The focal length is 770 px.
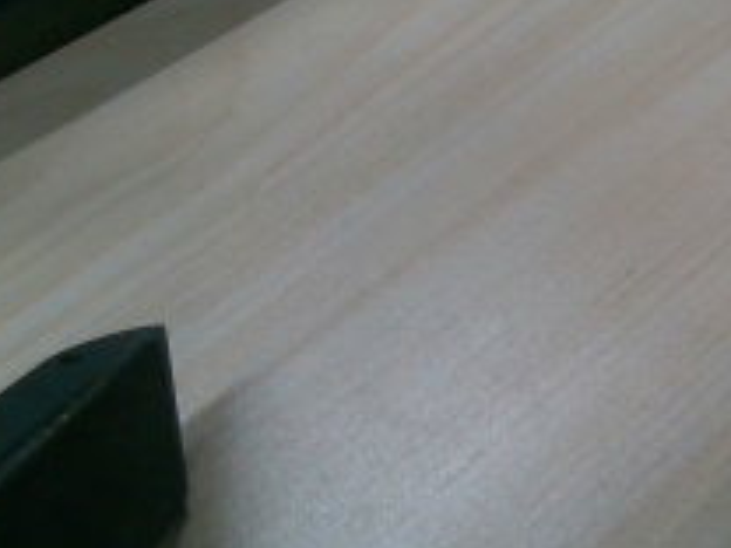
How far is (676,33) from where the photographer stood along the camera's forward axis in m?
0.145

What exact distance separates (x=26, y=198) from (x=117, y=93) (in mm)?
27

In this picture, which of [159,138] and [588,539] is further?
[159,138]

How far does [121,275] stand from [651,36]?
109mm

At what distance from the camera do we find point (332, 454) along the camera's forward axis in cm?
12.1

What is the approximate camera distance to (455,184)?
0.451ft

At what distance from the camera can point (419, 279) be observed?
0.429 feet

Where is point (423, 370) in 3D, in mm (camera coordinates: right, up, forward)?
(10, -16, 124)

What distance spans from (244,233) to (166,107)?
0.033 metres

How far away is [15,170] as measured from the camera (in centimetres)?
15.4

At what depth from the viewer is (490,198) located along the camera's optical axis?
0.443 ft

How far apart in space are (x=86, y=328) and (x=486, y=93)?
0.083 m

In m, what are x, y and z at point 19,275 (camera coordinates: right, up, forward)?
(-0.060, -0.001, 0.144)

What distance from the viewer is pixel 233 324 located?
0.436ft

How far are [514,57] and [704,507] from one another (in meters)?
0.089

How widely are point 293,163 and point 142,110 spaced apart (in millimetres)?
33

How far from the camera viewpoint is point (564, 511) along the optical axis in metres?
0.112

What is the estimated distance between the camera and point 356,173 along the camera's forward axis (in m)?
0.141

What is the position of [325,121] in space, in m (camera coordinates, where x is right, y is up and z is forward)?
(-0.007, 0.029, 0.148)
